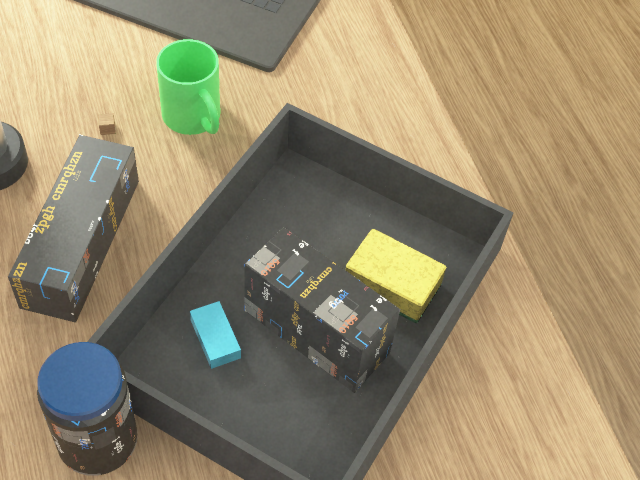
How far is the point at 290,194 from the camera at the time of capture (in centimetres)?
125.0

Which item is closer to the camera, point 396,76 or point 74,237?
point 74,237

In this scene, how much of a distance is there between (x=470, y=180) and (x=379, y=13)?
0.31 meters

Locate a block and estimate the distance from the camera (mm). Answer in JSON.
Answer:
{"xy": [215, 334], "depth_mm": 1113}

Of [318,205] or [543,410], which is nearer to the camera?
[543,410]

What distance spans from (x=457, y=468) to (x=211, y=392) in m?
0.27

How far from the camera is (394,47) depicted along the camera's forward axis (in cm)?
140.5

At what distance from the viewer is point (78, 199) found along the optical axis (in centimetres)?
114.9

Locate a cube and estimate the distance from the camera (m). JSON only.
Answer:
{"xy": [106, 124], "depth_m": 1.275}

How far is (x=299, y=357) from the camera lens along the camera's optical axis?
44.30 inches

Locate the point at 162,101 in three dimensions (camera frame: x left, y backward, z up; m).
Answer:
(0.194, -1.273, 0.171)

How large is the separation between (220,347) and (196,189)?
0.23m

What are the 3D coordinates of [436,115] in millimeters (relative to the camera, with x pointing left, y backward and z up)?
(-151, -1340, 162)

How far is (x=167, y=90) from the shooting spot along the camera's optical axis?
1.24m

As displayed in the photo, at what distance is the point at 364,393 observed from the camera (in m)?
1.10

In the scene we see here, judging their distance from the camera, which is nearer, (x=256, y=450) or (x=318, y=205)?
(x=256, y=450)

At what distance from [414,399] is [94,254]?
1.267 feet

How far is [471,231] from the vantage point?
1216 mm

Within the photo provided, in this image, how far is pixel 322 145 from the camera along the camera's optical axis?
1248 millimetres
